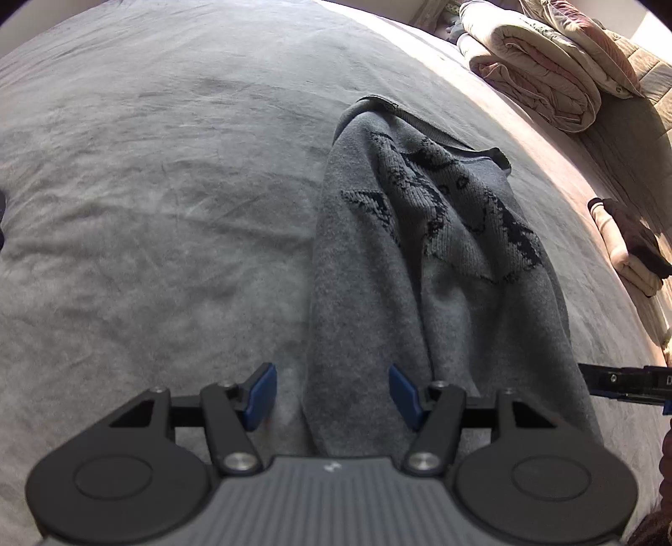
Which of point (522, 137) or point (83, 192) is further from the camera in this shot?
point (522, 137)

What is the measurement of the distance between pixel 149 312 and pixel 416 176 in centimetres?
22.2

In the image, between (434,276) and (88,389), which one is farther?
(434,276)

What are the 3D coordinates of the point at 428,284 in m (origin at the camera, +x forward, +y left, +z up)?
(0.203, -0.065, 0.008)

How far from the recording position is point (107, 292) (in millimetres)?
154

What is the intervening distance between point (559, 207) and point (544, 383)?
0.376 metres

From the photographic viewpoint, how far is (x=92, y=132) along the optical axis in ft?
0.681

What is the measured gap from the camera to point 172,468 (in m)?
0.054

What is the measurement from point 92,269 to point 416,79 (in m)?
0.611

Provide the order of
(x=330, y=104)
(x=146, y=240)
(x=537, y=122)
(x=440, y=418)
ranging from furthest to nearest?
(x=537, y=122) > (x=330, y=104) > (x=146, y=240) > (x=440, y=418)

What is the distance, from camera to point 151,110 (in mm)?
244

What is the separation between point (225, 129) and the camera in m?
0.252

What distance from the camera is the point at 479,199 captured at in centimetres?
23.5

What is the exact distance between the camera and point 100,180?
18.7 centimetres

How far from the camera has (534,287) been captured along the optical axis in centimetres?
19.8

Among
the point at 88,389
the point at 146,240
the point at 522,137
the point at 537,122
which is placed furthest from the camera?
the point at 537,122

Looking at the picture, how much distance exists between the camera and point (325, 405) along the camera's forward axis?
6.16 inches

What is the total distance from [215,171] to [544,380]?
289 millimetres

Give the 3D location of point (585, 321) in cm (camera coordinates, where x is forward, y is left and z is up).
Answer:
(27.3, -29.2, -2.8)

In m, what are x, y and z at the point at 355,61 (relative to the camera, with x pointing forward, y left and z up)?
(0.445, -0.043, 0.420)

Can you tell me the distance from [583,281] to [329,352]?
0.365 m

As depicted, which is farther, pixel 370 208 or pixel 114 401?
pixel 370 208

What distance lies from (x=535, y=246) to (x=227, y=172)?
0.255m
